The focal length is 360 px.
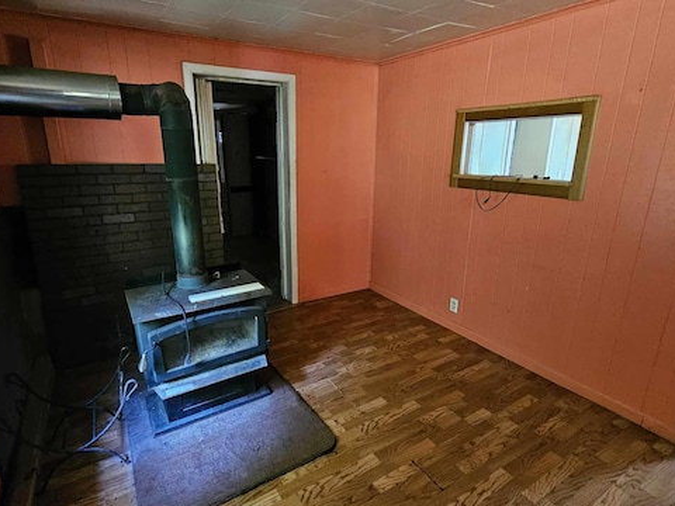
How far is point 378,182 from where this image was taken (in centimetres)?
352

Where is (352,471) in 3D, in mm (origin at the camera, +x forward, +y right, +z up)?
(1664, 64, -1006)

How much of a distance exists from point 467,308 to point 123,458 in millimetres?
2417

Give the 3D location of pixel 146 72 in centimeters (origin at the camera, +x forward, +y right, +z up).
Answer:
(233, -127, 120)

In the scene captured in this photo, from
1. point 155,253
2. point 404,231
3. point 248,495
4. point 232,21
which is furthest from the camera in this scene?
point 404,231

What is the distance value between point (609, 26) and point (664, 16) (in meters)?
0.22

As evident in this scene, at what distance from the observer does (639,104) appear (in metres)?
1.83

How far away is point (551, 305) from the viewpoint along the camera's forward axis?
2.33 m

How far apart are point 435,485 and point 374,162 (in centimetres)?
270

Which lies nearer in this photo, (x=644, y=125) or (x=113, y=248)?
(x=644, y=125)

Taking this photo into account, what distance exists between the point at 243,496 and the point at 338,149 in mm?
2683

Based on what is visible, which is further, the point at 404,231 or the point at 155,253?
the point at 404,231

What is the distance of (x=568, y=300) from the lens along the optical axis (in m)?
2.24

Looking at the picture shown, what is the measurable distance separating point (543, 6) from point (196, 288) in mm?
2435

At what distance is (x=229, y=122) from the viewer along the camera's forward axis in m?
5.29

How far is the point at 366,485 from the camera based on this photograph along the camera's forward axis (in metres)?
1.60

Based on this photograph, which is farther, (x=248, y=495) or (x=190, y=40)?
(x=190, y=40)

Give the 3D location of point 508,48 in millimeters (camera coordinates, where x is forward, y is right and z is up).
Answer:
(2325, 1068, 1288)

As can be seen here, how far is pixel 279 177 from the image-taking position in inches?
125

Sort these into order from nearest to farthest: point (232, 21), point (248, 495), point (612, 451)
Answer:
point (248, 495)
point (612, 451)
point (232, 21)

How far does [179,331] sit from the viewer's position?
173 centimetres

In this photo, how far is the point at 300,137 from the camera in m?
3.05

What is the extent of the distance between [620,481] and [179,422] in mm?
2119
